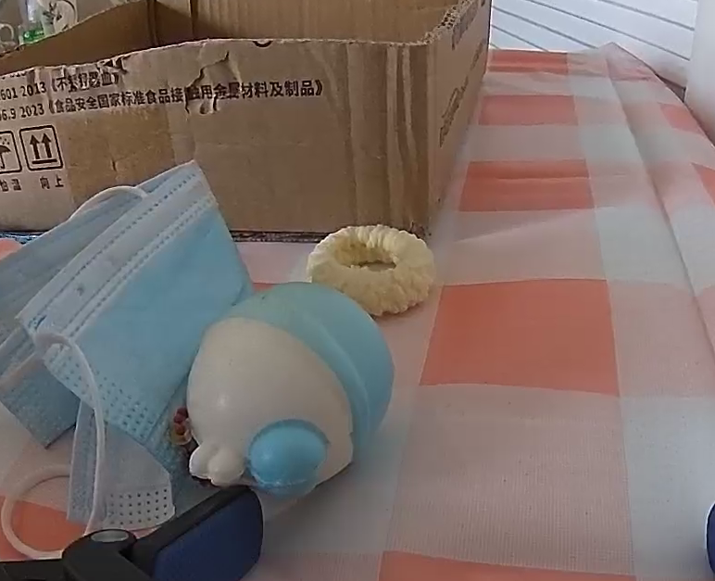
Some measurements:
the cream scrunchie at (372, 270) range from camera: 23 cm.
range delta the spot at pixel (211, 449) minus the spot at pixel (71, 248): -5 cm.
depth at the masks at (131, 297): 16 cm.
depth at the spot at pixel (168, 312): 16 cm.
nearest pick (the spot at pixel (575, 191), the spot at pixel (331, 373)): The spot at pixel (331, 373).
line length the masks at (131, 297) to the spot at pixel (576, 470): 11 cm.
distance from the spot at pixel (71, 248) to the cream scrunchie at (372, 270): 10 cm.
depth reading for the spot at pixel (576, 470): 16 cm.
